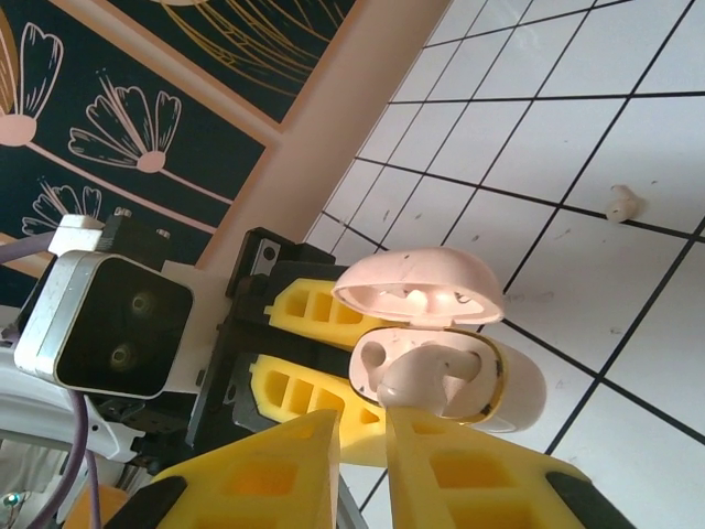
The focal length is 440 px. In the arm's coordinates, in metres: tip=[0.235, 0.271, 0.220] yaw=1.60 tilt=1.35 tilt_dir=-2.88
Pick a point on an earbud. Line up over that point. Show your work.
Earbud: pixel (423, 380)
Spot straight below the gripper: below the image
Gap right in the image ≈ 0.008 m
Gap up in the image ≈ 0.013 m
Image right, in the arm's axes = (cos(yaw), sin(yaw)) = (cos(1.60), sin(1.60)) = (-0.029, 1.000)
Image up, in the arm's axes = (-sin(yaw), cos(yaw)) = (-1.000, -0.029)
Move = gap right × image right + gap up × image up = 0.008 × (-0.029, 1.000) + 0.013 × (-1.000, -0.029) = (-0.013, 0.008) m
Target = tip + move = (0.235, 0.271) + (-0.013, 0.008) = (0.222, 0.279) m
Length of the move = √((-0.013)² + 0.008²) = 0.015 m
Lined up before the move (within 0.02 m)? 0.015 < 0.02, so yes
